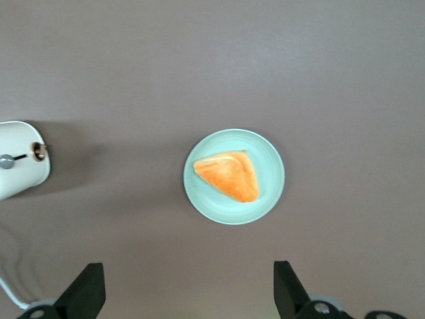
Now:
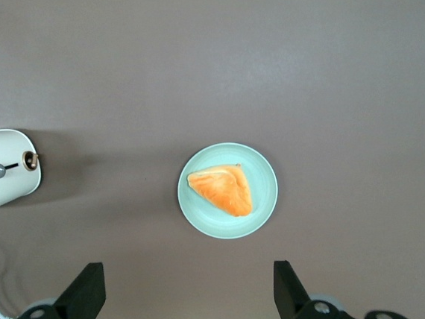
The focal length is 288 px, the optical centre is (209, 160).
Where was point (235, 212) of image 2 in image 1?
[241, 198]
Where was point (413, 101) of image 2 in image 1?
[423, 81]
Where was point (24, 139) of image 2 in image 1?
[32, 130]
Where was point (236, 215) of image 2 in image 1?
[243, 201]
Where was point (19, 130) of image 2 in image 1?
[26, 121]
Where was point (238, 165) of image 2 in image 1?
[244, 151]
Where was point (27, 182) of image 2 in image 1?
[37, 172]
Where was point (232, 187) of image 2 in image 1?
[238, 173]
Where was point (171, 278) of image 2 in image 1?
[180, 264]
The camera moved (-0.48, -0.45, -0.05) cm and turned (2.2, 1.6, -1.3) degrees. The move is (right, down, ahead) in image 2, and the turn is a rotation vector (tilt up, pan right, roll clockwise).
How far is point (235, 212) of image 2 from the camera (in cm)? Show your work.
Match in image 1: (241, 198)
Lens distortion: small
Corrected for the turn = (241, 198) rotated by (-2.2, -1.6, 1.3) degrees = (232, 210)
Disparity in x = 232 - 235 = -3 px, too small to triangulate
Depth ≈ 57.4 cm
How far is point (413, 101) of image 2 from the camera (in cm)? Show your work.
Match in image 1: (423, 81)
Lens distortion: small
Corrected for the turn = (423, 81) rotated by (-2.2, -1.6, 1.3) degrees = (410, 99)
Disparity in x = 410 - 413 = -3 px, too small to triangulate
Depth ≈ 56.3 cm
